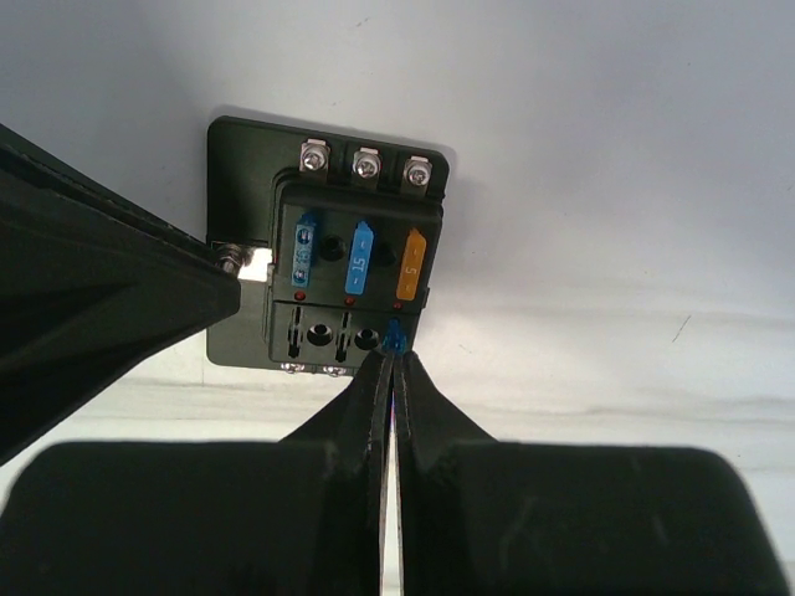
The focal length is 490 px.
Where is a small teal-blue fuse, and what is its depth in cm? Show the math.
Pixel: (363, 236)
Endpoints: (353, 293), (366, 223)
Span in the image = √((366 - 353)² + (293 - 223)²) = 71 px
Physical span ≈ 2.1 cm
Depth = focal length · physical span / span in the image = 490 · 2.1 / 71 = 14.5 cm
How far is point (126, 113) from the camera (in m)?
0.137
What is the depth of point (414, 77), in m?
0.141
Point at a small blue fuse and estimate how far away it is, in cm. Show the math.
Pixel: (304, 229)
Endpoints: (298, 285), (307, 214)
Span in the image = √((307 - 298)² + (285 - 214)²) = 72 px
Physical span ≈ 2.1 cm
Depth = focal length · physical span / span in the image = 490 · 2.1 / 72 = 14.3 cm
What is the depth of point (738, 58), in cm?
14.6
